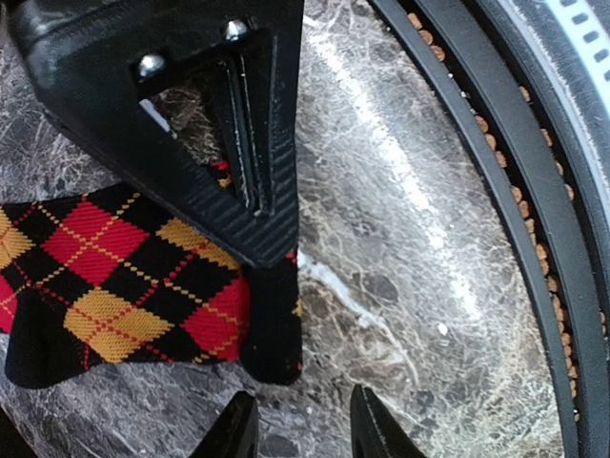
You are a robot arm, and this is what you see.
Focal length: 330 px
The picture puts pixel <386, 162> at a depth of 11.4 centimetres.
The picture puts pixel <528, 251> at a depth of 11.3 centimetres.
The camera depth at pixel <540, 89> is 10.7 centimetres.
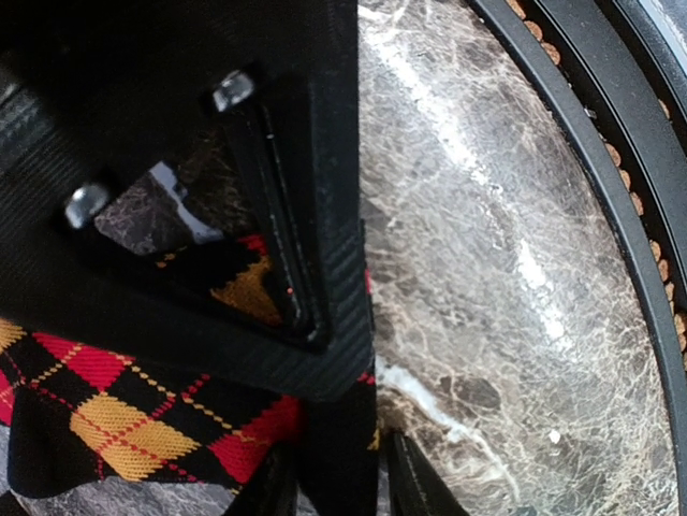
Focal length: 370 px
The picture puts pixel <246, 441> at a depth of 9.0 centimetres.
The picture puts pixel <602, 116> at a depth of 8.1 centimetres.
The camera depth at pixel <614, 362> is 8.4 centimetres.
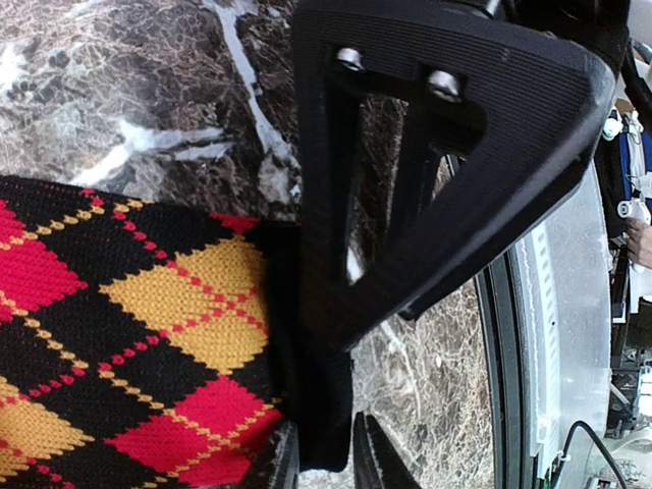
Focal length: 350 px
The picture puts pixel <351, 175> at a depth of 8.1 centimetres.
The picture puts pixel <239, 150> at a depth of 9.7 centimetres.
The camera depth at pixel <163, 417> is 7.0 centimetres.
